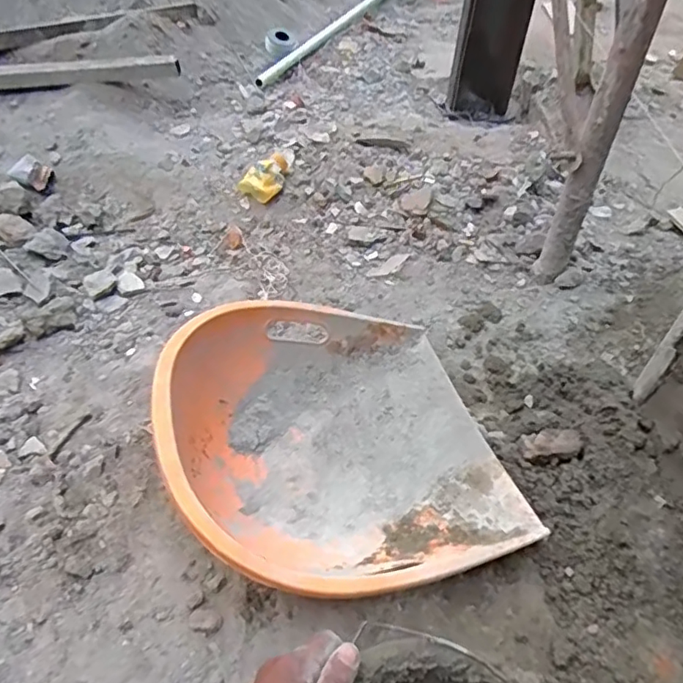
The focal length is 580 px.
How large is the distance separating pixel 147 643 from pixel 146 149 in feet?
3.140

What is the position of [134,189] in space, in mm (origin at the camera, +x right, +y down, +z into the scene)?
(-414, -304, 1169)

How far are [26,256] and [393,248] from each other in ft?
2.173

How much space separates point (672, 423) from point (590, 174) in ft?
1.179

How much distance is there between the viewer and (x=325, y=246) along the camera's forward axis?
3.538 ft

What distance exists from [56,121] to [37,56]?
194mm

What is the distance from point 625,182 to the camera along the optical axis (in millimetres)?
1167

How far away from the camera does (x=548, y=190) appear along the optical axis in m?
1.141

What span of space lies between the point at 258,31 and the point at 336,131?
53.2cm

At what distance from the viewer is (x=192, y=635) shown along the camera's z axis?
1.982 ft

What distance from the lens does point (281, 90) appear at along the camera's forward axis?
1510 mm

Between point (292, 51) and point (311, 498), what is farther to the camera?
point (292, 51)

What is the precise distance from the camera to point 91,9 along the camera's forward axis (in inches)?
54.85

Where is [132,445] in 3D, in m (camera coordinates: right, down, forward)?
(-0.274, 0.136, 0.764)

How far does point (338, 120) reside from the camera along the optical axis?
54.87 inches

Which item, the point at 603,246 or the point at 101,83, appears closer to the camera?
the point at 603,246

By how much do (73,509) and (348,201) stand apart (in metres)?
0.738

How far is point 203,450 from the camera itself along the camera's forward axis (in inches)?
28.16

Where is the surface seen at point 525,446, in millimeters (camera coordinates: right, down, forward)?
(241, 137, 764)

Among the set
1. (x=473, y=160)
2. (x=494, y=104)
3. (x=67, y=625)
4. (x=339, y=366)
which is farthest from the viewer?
(x=494, y=104)

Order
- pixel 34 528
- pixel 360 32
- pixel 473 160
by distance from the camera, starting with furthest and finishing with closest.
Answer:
pixel 360 32 → pixel 473 160 → pixel 34 528

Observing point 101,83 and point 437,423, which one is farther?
point 101,83

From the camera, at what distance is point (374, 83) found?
5.203 feet
